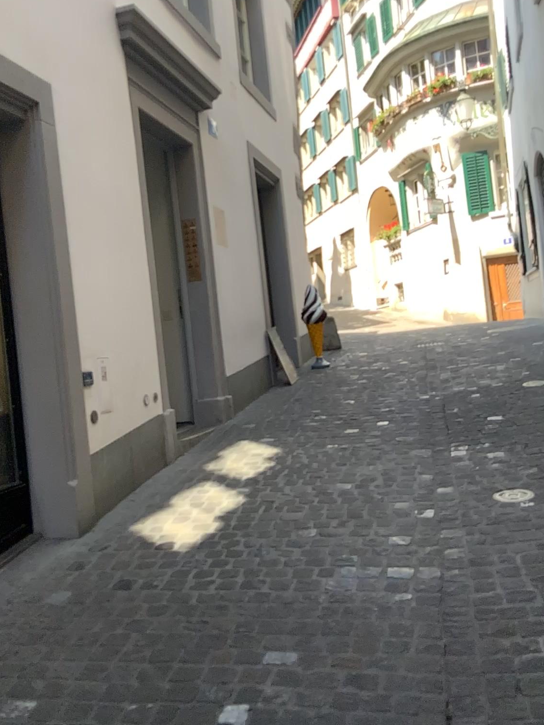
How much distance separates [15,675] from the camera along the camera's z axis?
2.51 metres

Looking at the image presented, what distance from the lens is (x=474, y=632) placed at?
2466 mm

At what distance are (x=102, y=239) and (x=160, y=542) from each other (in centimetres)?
183

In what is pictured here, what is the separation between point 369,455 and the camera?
4.66 metres

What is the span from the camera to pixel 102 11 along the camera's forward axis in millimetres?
4667

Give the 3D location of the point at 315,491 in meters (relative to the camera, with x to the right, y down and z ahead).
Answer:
(0.23, 0.68, 4.08)

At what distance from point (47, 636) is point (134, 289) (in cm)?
250

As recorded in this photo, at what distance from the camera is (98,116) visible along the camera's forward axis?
448cm

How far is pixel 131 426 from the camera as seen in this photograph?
4588mm

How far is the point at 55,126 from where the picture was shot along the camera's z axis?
3.92 meters

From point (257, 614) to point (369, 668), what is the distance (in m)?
0.53

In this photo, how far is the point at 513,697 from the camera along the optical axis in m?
2.12

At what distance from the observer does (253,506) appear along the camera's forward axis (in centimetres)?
394

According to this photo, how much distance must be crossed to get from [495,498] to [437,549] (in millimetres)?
604

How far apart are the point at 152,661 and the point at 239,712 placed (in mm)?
425

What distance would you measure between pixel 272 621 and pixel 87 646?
24.8 inches

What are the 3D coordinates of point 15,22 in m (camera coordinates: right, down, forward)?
(-1.23, -1.63, 3.62)

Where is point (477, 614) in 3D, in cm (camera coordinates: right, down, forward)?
(68, 83, 257)
